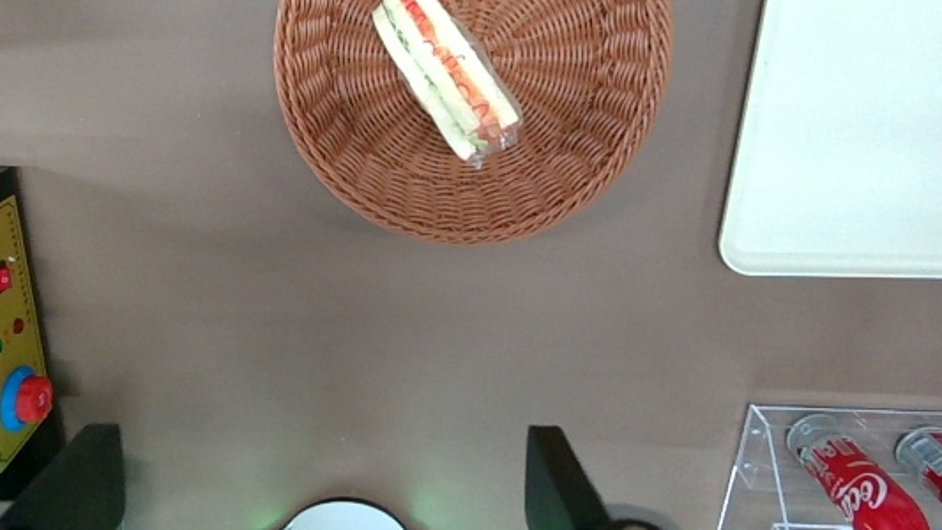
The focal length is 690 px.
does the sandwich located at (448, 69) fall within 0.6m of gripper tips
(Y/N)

Y

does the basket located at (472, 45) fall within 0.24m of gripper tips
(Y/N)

N

